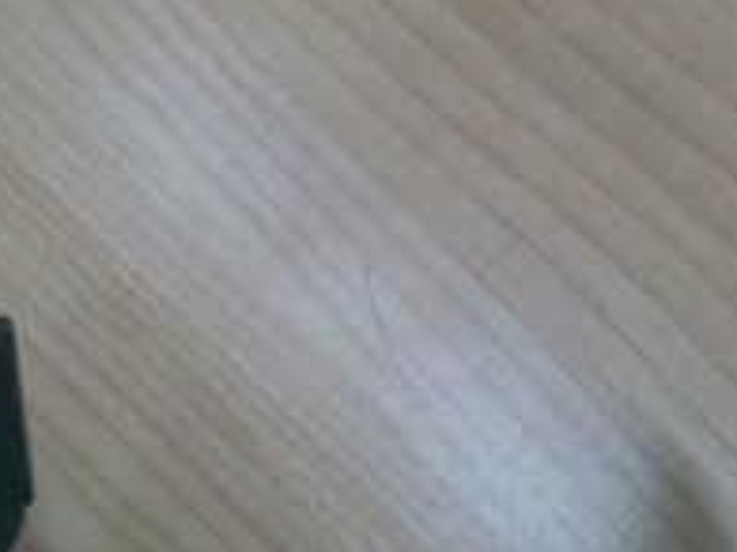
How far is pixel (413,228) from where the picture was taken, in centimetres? It's 12.9 cm away.
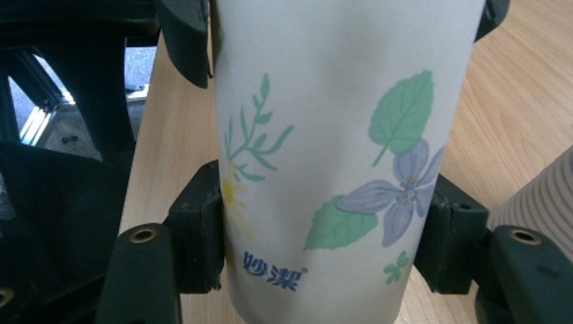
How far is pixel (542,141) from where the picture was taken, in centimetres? It's 25.4 cm away.
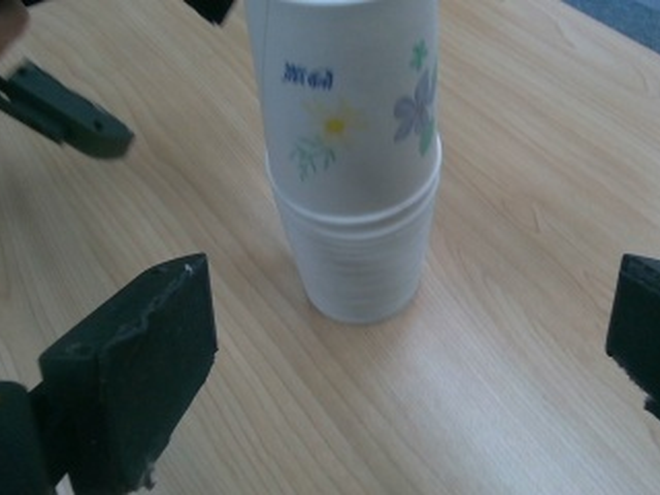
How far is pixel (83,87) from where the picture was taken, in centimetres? It's 38.9 cm away.
